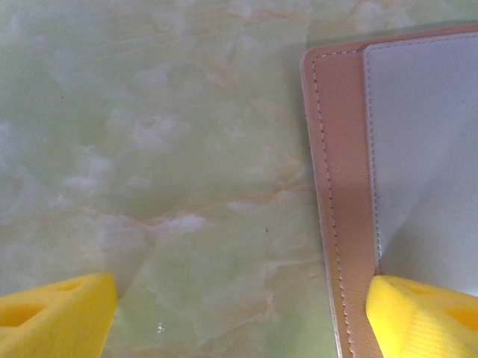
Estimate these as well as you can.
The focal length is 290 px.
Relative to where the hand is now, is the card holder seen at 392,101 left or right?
Should be right.
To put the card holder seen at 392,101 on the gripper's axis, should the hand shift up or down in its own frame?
Move the gripper up.
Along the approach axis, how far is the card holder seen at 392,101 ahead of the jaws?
Around 2.2 cm to go.
